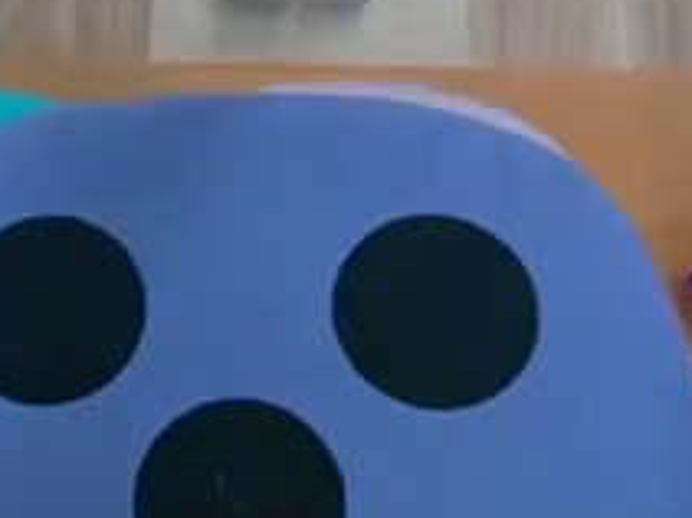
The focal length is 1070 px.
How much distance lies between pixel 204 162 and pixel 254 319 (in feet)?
0.045

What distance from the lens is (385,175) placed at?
89 millimetres

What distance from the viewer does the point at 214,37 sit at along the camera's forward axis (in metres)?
0.293

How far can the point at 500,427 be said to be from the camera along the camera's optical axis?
0.086m

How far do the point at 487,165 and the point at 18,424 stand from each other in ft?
0.142

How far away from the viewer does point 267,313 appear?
0.280 feet

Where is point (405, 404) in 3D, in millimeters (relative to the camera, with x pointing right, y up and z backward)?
(4, -11, -85)

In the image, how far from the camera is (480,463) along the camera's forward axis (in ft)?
0.280

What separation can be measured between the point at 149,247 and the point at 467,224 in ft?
0.084

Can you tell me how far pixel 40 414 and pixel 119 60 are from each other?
220 millimetres

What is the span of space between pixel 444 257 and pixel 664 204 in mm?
217

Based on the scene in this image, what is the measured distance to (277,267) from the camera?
8.6 centimetres

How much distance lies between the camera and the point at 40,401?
0.265 ft

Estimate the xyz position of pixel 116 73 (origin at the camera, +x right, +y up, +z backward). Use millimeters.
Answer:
(-63, 51, -285)

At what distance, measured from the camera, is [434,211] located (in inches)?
3.52

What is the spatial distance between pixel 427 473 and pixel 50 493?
0.095 ft

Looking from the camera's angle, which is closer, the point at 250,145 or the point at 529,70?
the point at 250,145

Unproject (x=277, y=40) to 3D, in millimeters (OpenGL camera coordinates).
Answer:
(-20, 60, -295)

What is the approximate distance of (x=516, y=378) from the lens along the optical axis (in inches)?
3.44

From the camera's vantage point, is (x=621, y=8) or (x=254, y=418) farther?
(x=621, y=8)

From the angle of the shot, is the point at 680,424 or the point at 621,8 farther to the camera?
the point at 621,8
